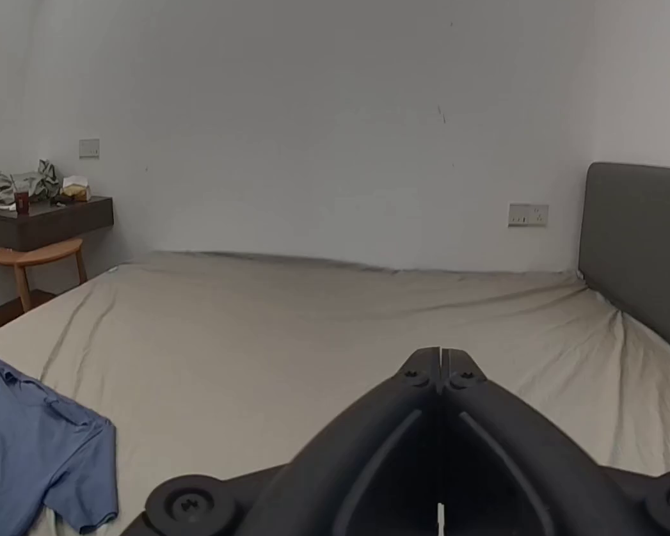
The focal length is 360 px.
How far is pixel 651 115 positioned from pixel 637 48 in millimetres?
282

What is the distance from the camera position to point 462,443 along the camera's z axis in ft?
0.27

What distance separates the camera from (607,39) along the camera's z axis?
3.118 feet

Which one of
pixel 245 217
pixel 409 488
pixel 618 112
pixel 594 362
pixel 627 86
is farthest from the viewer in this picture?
pixel 245 217

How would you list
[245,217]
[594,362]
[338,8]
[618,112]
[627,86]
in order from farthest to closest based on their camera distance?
1. [245,217]
2. [338,8]
3. [618,112]
4. [627,86]
5. [594,362]

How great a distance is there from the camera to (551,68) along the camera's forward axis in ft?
3.69

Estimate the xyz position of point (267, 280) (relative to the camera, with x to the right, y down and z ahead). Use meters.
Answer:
(-0.255, 0.051, 1.383)

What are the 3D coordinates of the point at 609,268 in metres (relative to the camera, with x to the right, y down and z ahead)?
(0.958, 0.040, 1.038)

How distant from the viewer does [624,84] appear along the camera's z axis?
0.90 m

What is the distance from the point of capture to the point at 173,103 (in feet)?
4.91

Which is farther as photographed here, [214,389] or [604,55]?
[604,55]

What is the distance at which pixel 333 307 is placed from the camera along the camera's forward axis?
1.16m

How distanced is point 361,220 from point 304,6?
0.94 m

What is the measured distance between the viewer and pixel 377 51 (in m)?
1.26

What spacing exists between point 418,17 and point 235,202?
3.592ft

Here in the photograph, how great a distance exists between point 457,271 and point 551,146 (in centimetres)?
66.0

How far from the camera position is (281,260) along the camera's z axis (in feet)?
5.17

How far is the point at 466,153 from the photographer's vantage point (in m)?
1.31

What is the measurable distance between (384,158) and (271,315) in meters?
0.74

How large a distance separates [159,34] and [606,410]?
2147mm

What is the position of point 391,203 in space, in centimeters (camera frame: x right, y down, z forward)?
(22.6, -26.0, 143.5)

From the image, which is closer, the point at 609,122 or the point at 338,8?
the point at 609,122
